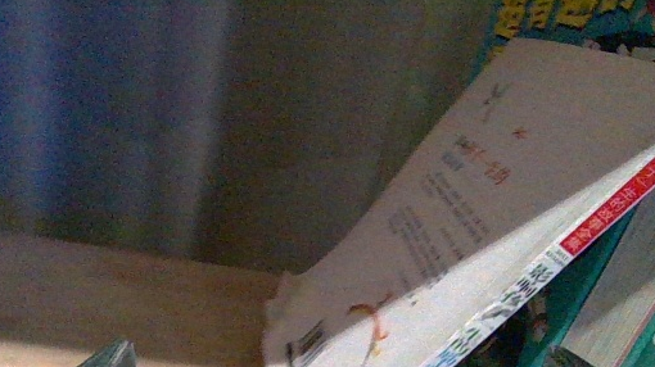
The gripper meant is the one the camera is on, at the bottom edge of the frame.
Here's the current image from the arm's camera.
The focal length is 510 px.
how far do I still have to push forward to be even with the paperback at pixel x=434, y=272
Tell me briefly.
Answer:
About 9.5 cm, forward only.
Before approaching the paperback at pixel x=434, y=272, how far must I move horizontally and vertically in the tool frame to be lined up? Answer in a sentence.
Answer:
The alignment correction needed for the paperback at pixel x=434, y=272 in the gripper's own frame is 4.8 cm to the right and 3.9 cm down.
